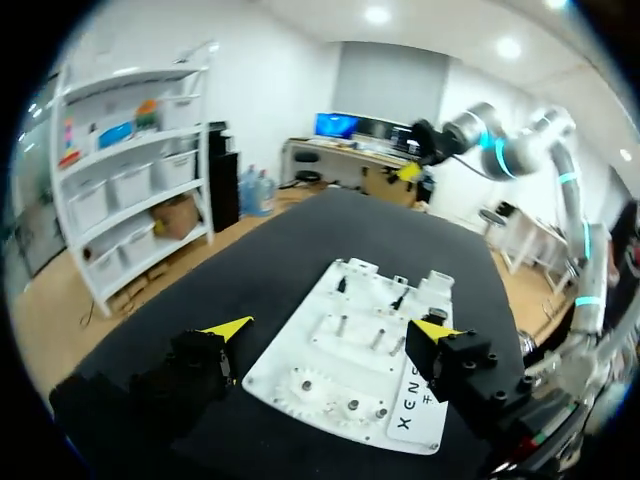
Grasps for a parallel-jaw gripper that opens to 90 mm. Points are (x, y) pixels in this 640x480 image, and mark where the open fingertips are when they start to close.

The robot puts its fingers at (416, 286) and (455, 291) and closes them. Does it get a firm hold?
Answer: Yes

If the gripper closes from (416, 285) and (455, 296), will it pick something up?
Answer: Yes

